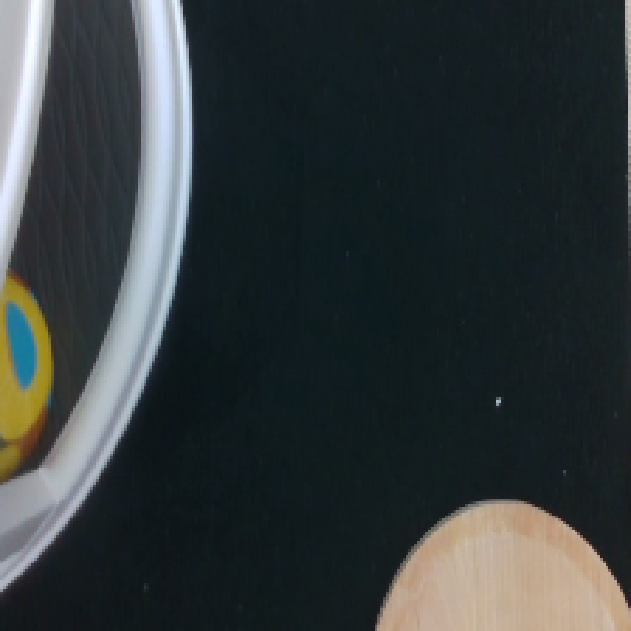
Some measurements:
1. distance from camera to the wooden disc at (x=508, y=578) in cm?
It's about 30.3 cm away.
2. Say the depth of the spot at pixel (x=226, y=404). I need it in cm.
Approximately 30.5 cm.
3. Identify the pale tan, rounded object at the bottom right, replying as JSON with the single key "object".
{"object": "wooden disc"}
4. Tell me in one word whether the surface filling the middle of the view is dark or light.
Dark
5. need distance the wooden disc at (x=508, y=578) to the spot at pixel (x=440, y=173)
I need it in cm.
My estimate is 12.2 cm.
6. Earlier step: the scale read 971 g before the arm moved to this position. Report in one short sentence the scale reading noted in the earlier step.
The scale read 971 g.
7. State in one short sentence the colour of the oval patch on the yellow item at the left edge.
The oval patch is blue.
